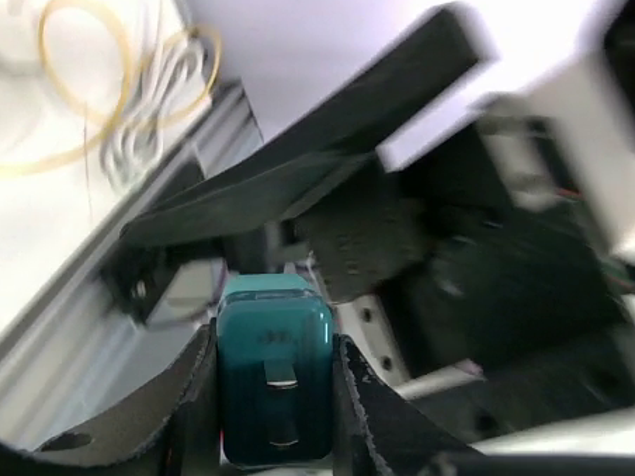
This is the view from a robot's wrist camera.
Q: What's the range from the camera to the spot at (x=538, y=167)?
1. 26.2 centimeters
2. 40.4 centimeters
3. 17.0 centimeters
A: 3.
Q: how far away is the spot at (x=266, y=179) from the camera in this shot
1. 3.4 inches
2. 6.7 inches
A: 2.
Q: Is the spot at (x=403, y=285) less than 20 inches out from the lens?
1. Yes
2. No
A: 1.
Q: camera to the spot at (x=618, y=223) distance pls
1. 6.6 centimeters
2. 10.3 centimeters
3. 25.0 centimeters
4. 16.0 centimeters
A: 4.
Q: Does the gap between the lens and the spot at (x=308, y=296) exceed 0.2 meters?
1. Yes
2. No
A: 2.
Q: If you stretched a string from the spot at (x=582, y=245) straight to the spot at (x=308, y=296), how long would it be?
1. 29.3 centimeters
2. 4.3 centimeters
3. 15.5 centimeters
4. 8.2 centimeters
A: 4.
